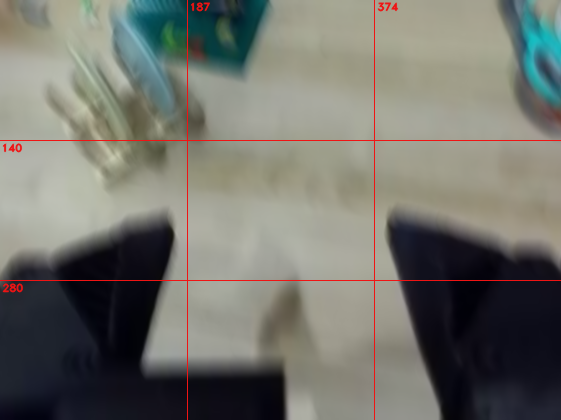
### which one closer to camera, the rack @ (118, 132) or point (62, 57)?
the rack @ (118, 132)

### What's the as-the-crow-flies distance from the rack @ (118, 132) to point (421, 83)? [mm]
311 mm

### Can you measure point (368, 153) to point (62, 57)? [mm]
368 mm

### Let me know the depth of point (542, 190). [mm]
450 mm

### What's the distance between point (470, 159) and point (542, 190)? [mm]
71 mm

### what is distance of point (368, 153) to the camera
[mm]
474 mm

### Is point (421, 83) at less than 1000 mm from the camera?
yes

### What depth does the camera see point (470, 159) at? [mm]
465 mm

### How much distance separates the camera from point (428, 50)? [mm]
506 mm

